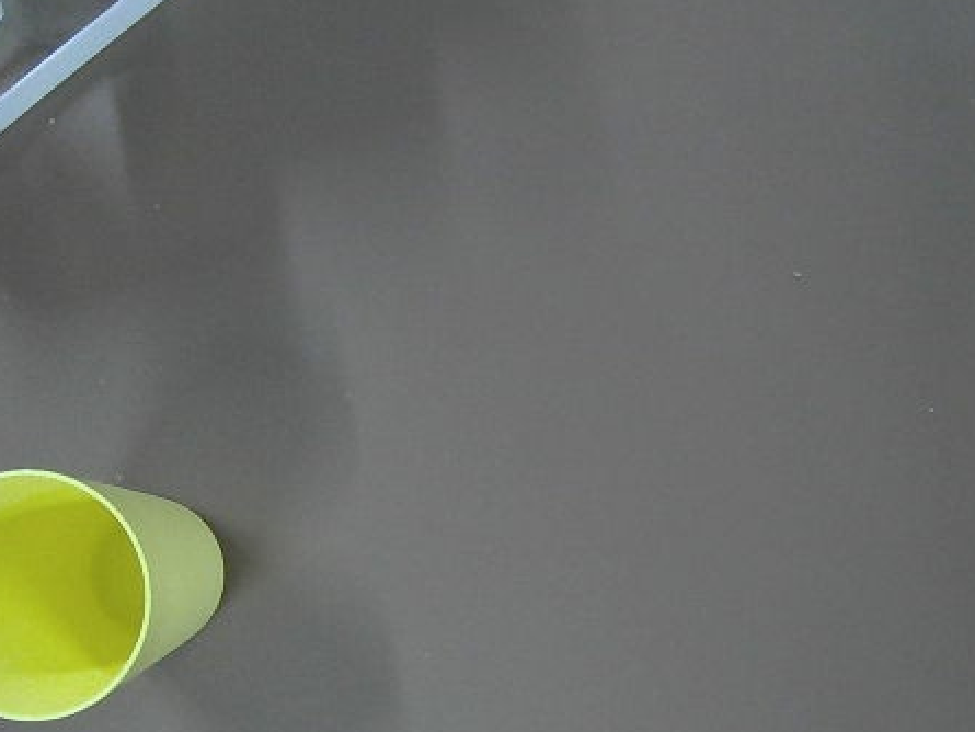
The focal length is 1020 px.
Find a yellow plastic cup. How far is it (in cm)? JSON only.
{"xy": [36, 595], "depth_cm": 35.7}
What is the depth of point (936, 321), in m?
0.373
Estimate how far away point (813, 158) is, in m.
0.374
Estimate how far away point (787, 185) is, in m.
0.375
